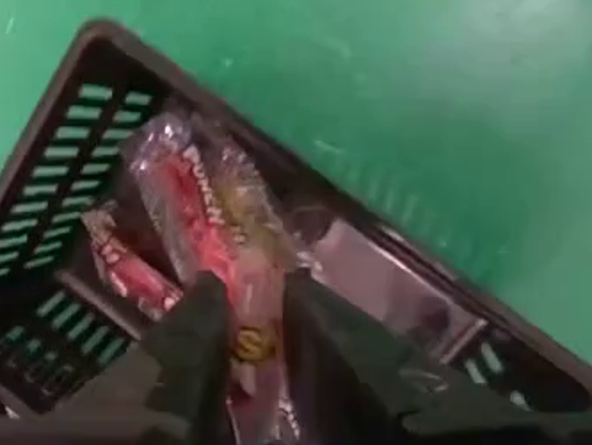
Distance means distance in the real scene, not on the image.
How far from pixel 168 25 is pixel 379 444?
0.148 meters

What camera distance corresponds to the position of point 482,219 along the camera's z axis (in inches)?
7.19

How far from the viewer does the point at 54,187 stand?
6.23 inches

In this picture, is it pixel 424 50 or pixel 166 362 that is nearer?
pixel 166 362

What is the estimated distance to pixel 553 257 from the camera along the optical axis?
0.183m

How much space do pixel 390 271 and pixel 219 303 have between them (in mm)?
98

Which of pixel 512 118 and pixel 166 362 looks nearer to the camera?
pixel 166 362

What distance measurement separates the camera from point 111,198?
187mm

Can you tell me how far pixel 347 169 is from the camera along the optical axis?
182mm

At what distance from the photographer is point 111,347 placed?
0.191m

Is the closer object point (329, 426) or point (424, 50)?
point (329, 426)

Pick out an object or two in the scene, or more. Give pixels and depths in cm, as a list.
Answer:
- black slotted plastic bin (47, 209): 16.3 cm

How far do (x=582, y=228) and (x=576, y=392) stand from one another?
0.052 meters

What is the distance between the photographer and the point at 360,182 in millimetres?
183

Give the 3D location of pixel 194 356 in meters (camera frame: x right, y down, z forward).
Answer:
(-0.013, 0.017, 0.071)

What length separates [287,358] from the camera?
0.100 metres

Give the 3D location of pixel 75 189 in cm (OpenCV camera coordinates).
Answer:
(-6.8, -1.0, 17.0)
